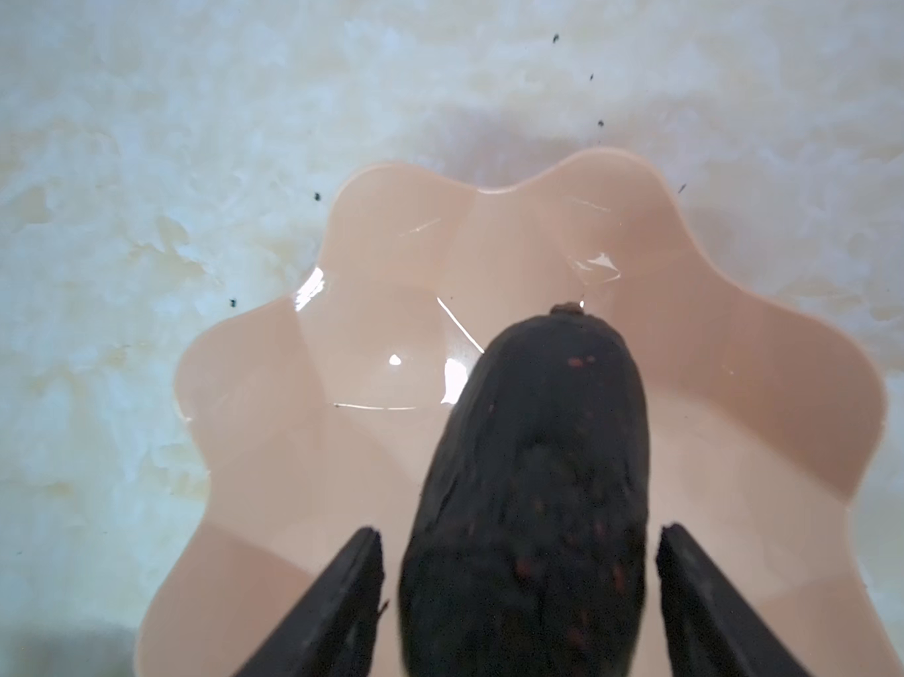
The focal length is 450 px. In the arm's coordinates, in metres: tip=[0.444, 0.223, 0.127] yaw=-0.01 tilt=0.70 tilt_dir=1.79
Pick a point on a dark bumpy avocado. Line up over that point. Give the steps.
Dark bumpy avocado: pixel (527, 505)
Going straight down, the gripper lands at: (510, 548)
Gap right in the picture ≈ 0.006 m
Gap up in the picture ≈ 0.011 m
Picture right, in the arm's axes = (cos(yaw), sin(yaw)) = (cos(-0.01), sin(-0.01)) = (1.000, -0.010)
Picture up, in the arm's axes = (-sin(yaw), cos(yaw)) = (0.010, 1.000)
Move = gap right * picture right + gap up * picture up = 0.006 * (1.000, -0.010) + 0.011 * (0.010, 1.000) = (0.006, 0.011) m
Target = tip + move = (0.444, 0.223) + (0.006, 0.011) = (0.450, 0.234) m
Length of the move = sqrt(0.006^2 + 0.011^2) = 0.013 m
Lined up already (within 0.02 m)? 0.013 < 0.02, so yes
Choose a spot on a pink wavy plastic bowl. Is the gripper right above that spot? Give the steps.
Pink wavy plastic bowl: pixel (777, 394)
Going straight down, the gripper lands at: (510, 548)
Gap right in the picture ≈ 0.081 m
Gap up in the picture ≈ 0.030 m
Picture right, in the arm's axes = (cos(yaw), sin(yaw)) = (cos(-0.01), sin(-0.01)) = (1.000, -0.010)
Picture up, in the arm's axes = (-sin(yaw), cos(yaw)) = (0.010, 1.000)
Move = gap right * picture right + gap up * picture up = 0.081 * (1.000, -0.010) + 0.030 * (0.010, 1.000) = (0.081, 0.029) m
Target = tip + move = (0.444, 0.223) + (0.081, 0.029) = (0.525, 0.252) m
Length of the move = sqrt(0.081^2 + 0.029^2) = 0.086 m
Lined up (within 0.02 m)? 0.086 >= 0.02, so no
